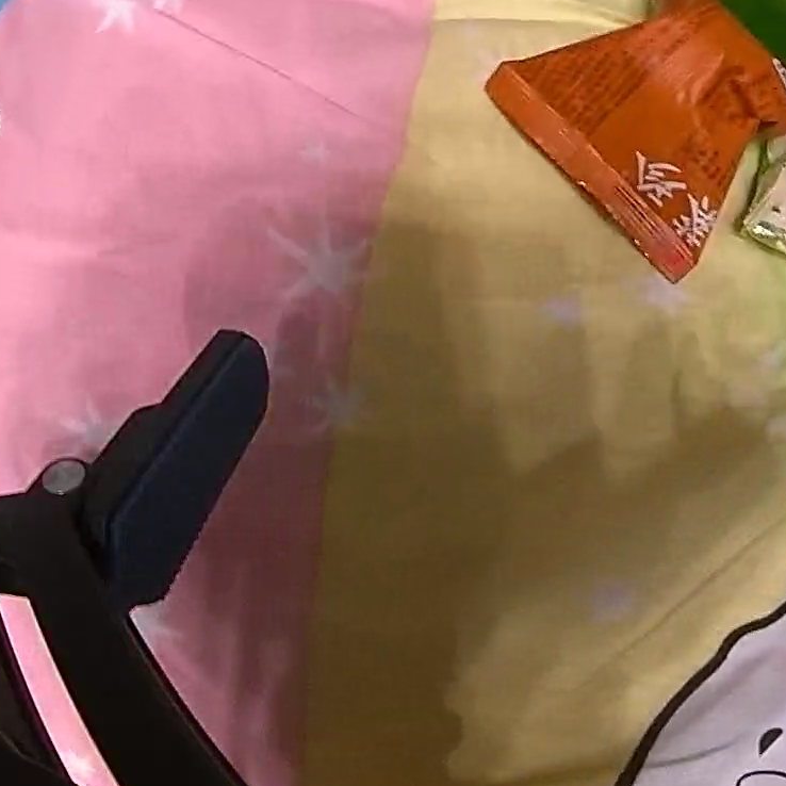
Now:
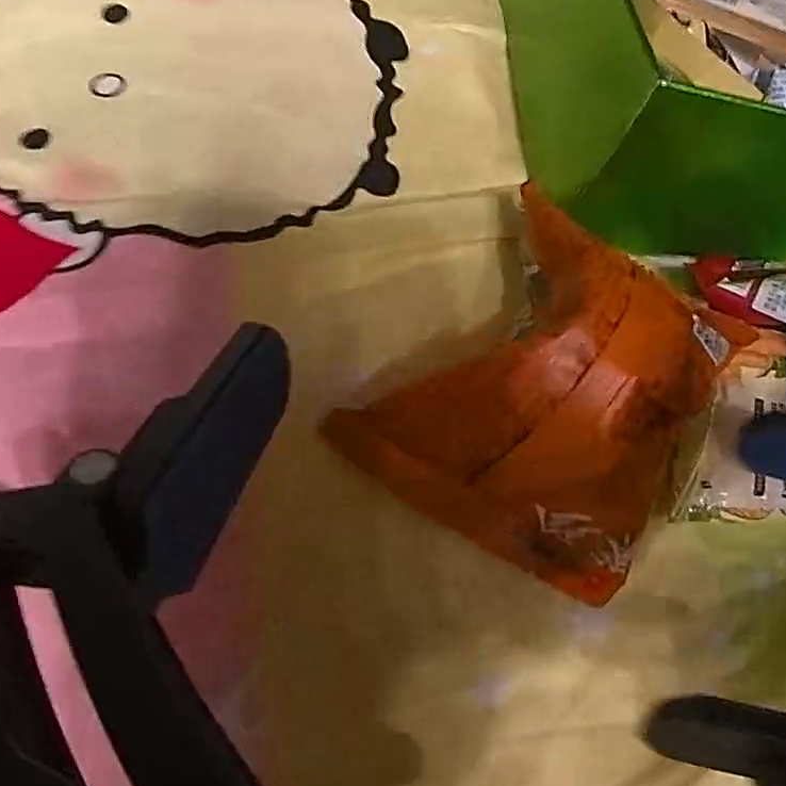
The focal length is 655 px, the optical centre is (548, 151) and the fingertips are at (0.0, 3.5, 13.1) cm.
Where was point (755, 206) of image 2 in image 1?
out of view
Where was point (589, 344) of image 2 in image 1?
[688, 26]
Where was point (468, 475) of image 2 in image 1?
[589, 127]
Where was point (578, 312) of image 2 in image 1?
[683, 12]
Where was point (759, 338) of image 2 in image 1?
out of view
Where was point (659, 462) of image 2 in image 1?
[739, 154]
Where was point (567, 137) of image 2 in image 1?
out of view
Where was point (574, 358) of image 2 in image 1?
[676, 33]
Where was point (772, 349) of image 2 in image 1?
out of view
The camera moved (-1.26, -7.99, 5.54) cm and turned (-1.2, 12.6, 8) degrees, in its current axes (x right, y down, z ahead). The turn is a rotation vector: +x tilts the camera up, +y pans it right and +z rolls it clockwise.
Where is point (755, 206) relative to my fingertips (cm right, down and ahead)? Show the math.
Match in image 1: out of view, so can't triangulate
Depth by eye ≈ 19.5 cm
Right of the camera ≈ 6.4 cm
Down from the camera ≈ 1.7 cm
Offset = (right, down, depth) − fingertips = (6.4, 1.7, 19.5) − (0.0, 3.5, 13.1) = (6.4, -1.8, 6.4) cm
If I closed now, would that point be between the fingertips? no
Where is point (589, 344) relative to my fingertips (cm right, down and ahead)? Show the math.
Match in image 1: (688, 26)
Lens distortion: small
Corrected for the turn = (688, 26) rotated by (1.2, -12.6, -8) degrees = (523, 6)
Disparity in y = 6 − 344 = -338 px
Pixels from centre = 6 − 151 = -145 px
Depth = (focal length × move down − pixels from centre × move ahead) ÷ disparity = (655 × (-7.99) − (-145) × 5.54) ÷ (-338) = (-5233.45 − (-803.3)) ÷ (-338) = -4430.15 ÷ (-338) = 13.1 cm
Right of the camera = (x − centre x) × depth ÷ focal length = (589 − 548) × 13.1 ÷ 655 = 0.8 cm
Down from the camera = (y − centre y) × depth ÷ focal length = (344 − 151) × 13.1 ÷ 655 = 3.9 cm
Offset = (right, down, depth) − fingertips = (0.8, 3.9, 13.1) − (0.0, 3.5, 13.1) = (0.8, 0.4, 0.0) cm
If I closed now, would that point be between the fingertips? yes
